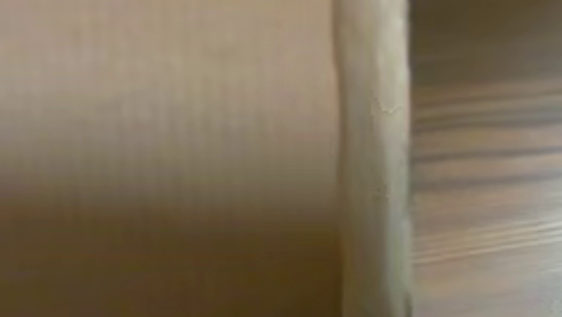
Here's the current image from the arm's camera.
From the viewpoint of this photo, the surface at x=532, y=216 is 25.6 cm away.
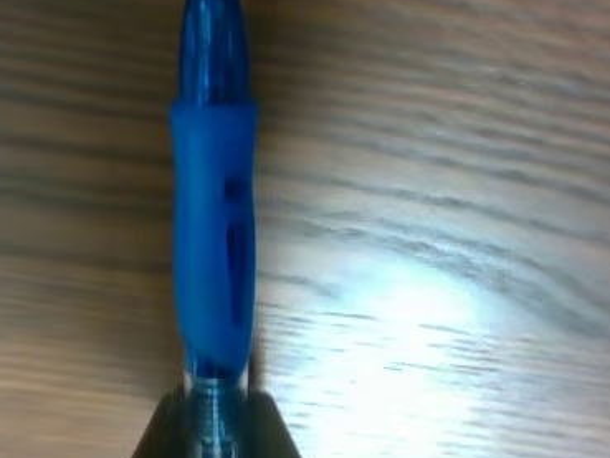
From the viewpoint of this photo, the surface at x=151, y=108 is 7.6 cm away.
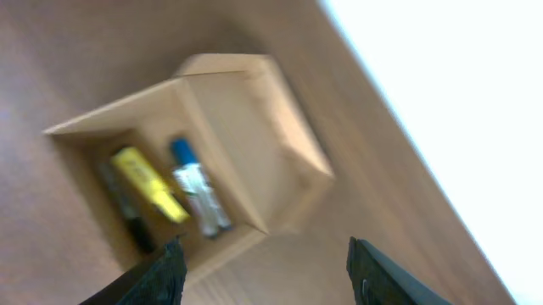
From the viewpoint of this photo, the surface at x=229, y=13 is 41.9 cm away.
